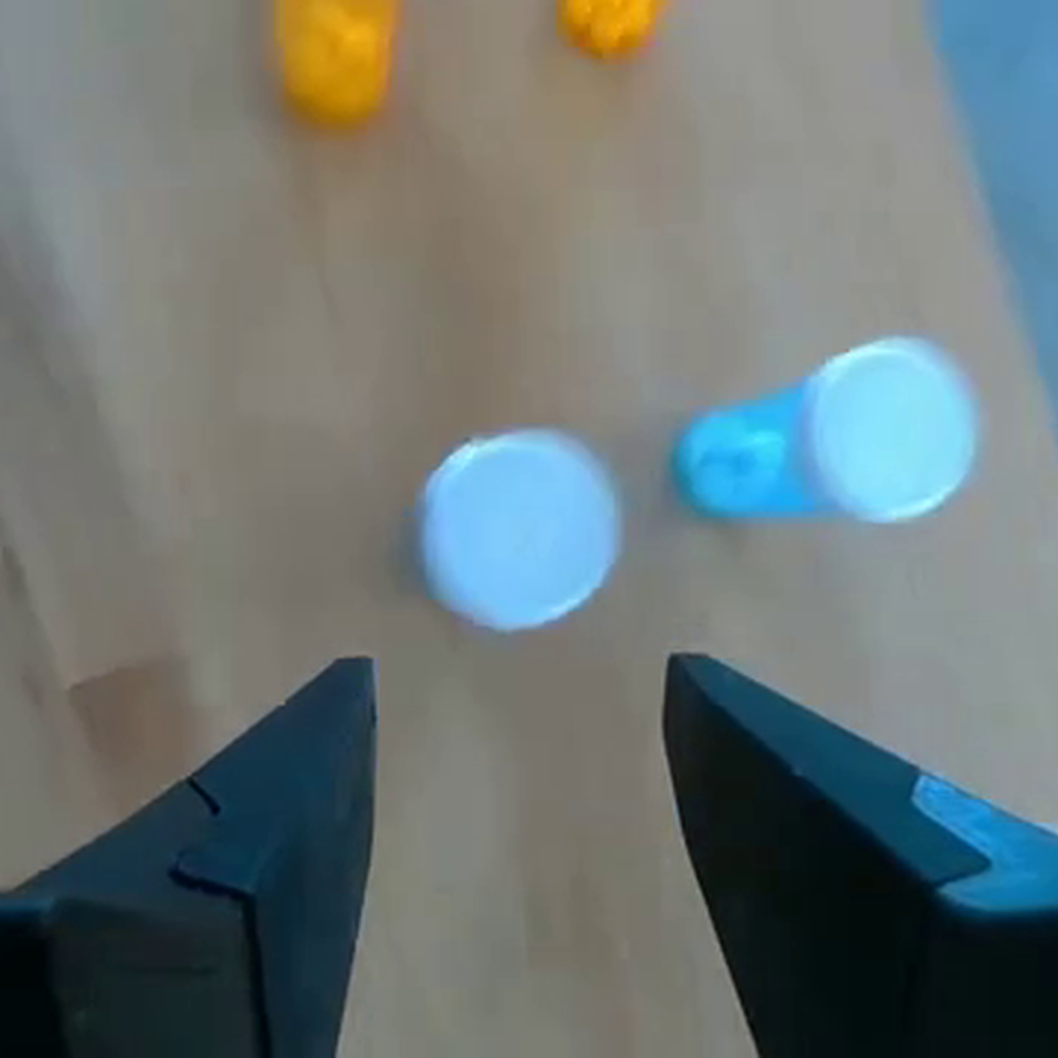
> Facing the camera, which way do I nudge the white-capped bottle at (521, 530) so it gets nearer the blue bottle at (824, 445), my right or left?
left
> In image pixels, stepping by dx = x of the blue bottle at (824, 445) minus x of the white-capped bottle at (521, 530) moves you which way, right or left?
right
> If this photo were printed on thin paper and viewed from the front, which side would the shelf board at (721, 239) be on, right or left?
right
